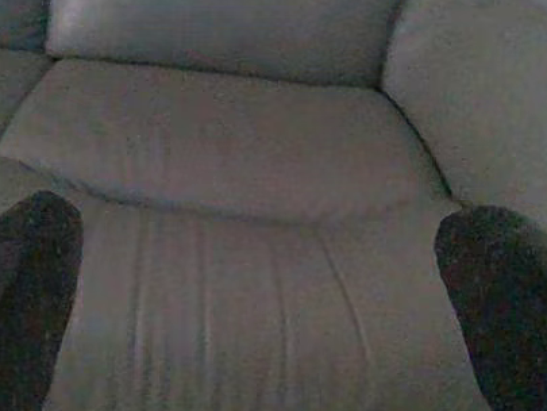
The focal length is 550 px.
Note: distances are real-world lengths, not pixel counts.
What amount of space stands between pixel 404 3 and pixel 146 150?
517mm

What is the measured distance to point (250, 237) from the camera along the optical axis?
61.7 centimetres

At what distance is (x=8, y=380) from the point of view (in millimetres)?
66

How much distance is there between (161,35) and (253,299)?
49.2 cm

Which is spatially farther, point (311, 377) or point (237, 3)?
point (237, 3)

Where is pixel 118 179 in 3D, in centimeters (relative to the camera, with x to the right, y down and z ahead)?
(-18.6, -3.2, 64.3)

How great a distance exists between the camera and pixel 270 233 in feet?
2.067

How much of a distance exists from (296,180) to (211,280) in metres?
0.209

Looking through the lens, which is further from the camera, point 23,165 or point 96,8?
point 96,8

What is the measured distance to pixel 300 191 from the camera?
69.5 centimetres

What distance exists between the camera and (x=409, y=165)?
77.5cm

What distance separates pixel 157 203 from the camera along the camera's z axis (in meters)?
0.640

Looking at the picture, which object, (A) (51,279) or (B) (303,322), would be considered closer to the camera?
(A) (51,279)

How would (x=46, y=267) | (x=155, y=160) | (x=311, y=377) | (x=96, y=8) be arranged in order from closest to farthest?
1. (x=46, y=267)
2. (x=311, y=377)
3. (x=155, y=160)
4. (x=96, y=8)

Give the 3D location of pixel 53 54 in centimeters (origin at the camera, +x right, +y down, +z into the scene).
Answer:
(-35.5, -24.3, 84.8)

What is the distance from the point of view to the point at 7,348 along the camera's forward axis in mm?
64

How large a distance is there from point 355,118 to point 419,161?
4.77 inches

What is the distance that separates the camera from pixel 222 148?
724 millimetres

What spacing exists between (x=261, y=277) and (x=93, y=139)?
28.6 centimetres

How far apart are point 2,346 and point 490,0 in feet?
3.043

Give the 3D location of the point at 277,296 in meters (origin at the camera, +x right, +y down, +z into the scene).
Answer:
(0.003, 0.092, 0.559)

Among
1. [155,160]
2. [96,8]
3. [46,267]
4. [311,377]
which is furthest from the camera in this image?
[96,8]

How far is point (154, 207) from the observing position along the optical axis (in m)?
0.637
